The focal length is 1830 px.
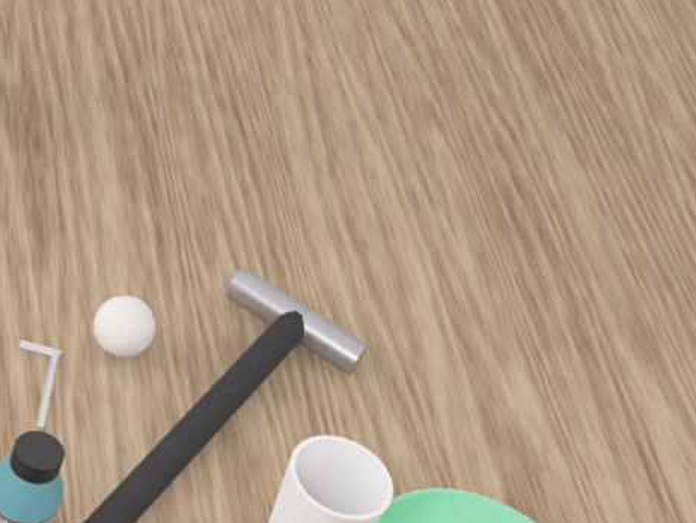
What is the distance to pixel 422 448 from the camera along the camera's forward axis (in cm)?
132.7

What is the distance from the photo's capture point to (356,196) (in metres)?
1.525

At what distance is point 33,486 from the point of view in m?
1.060

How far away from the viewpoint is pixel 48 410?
1226mm

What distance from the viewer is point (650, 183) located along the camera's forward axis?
1697 mm

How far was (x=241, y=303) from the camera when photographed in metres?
1.361

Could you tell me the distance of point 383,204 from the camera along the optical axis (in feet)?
5.020

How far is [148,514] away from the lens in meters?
1.189
